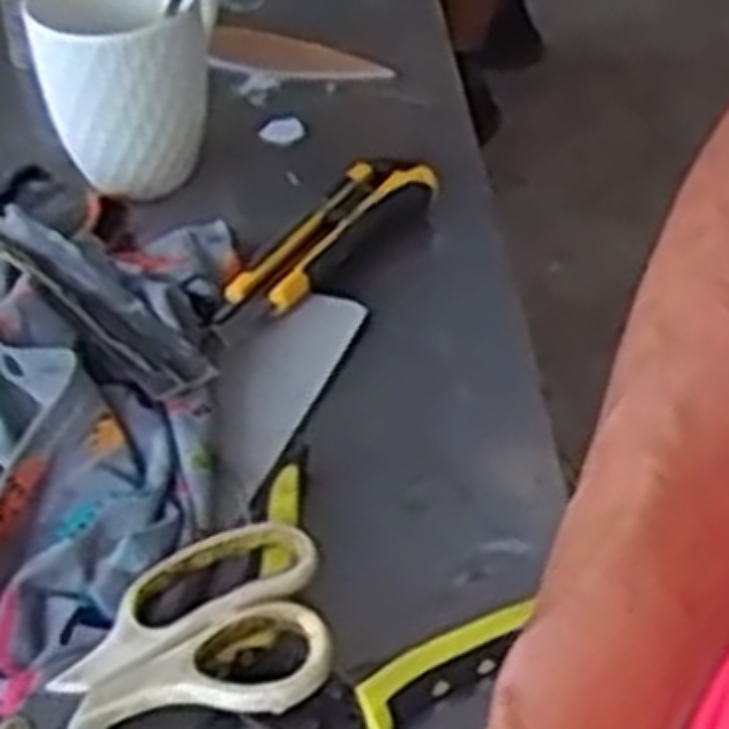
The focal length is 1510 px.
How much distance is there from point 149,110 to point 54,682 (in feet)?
0.995

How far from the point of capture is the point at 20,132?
2.740ft

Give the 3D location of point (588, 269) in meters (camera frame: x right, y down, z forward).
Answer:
(0.295, -0.125, 1.964)

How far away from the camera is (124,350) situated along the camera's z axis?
0.636m

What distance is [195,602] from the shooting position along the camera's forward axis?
1.825 ft

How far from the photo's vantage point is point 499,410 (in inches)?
25.55

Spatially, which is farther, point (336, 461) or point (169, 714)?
point (336, 461)

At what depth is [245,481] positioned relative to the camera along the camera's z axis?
0.612 m

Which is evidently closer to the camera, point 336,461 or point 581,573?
point 581,573

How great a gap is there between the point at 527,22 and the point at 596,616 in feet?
6.901

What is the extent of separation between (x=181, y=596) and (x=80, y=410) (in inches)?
3.55

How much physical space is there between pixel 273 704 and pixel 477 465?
151 mm

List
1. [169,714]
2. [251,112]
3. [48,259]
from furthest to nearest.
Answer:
1. [251,112]
2. [48,259]
3. [169,714]

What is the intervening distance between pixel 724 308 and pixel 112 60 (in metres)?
0.399

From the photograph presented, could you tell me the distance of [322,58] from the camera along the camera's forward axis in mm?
865

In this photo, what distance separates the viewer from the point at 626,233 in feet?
6.602

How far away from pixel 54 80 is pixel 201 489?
0.230m

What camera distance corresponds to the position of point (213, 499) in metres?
0.601

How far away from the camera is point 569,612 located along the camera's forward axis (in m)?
0.367

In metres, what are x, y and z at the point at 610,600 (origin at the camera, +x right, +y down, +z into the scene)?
(0.060, 0.058, 0.369)

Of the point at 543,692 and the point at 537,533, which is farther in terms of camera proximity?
the point at 537,533

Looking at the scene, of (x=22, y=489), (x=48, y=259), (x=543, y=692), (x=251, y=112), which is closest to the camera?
(x=543, y=692)

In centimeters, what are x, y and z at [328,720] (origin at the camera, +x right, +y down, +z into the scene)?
(-1.2, 12.2, 52.4)
